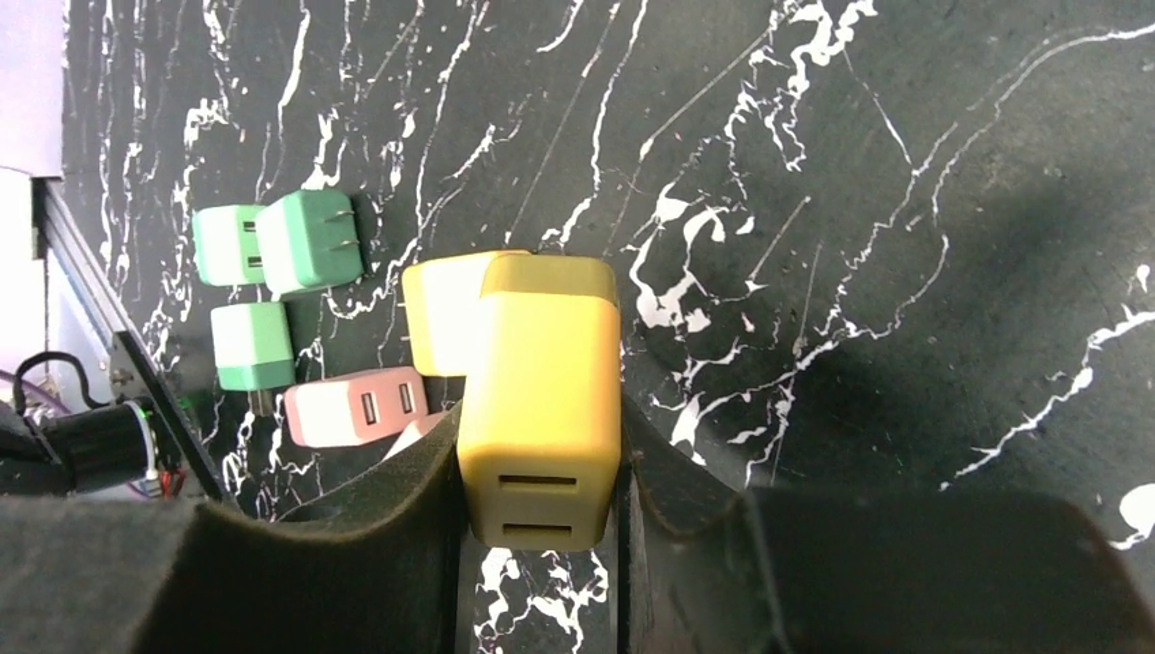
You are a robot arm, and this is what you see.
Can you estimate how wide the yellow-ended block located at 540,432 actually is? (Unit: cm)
3 cm

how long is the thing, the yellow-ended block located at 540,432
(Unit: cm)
6 cm

